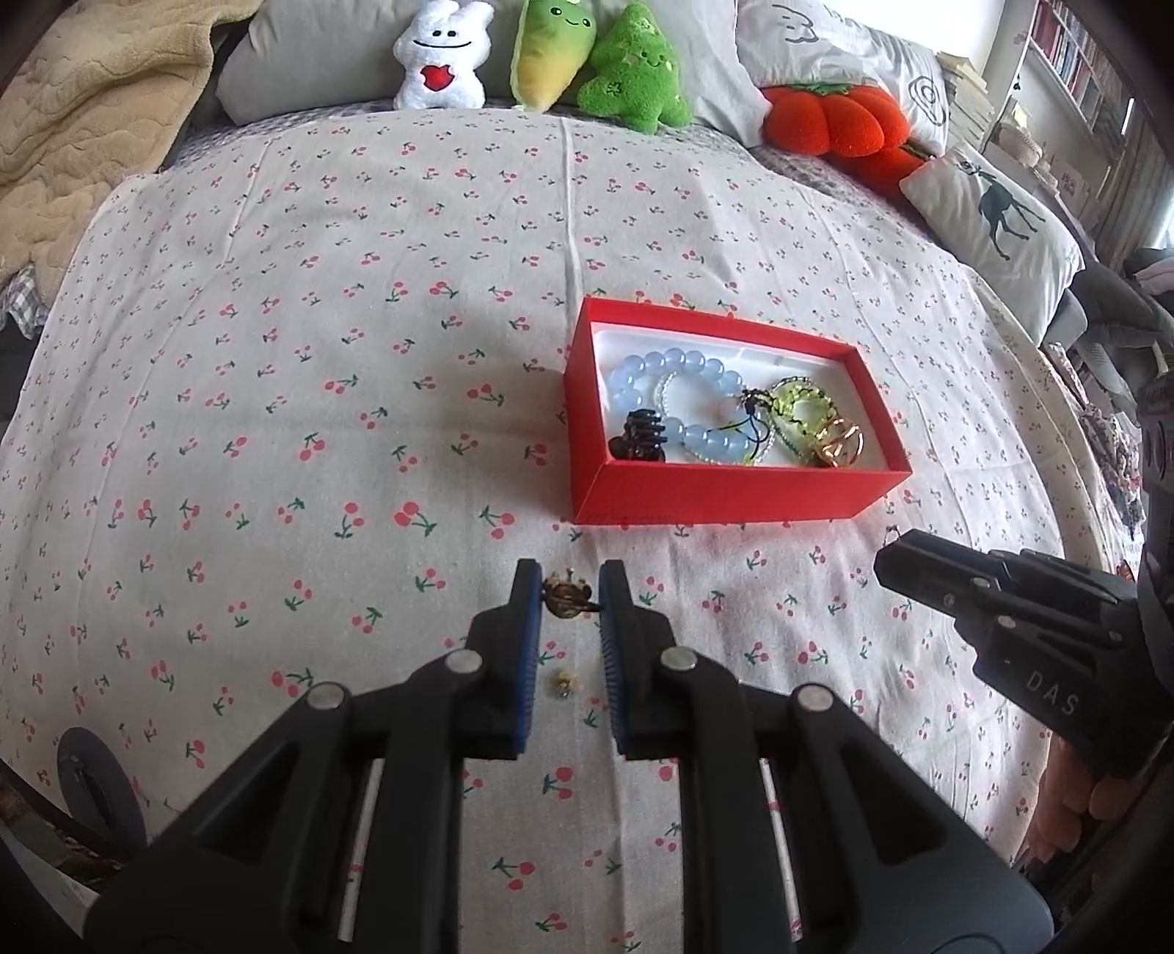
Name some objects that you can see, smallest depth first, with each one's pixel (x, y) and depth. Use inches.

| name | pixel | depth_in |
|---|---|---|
| red box | [606, 489] | 6.9 |
| blue bead bracelet | [726, 445] | 7.5 |
| gold ring | [839, 443] | 7.9 |

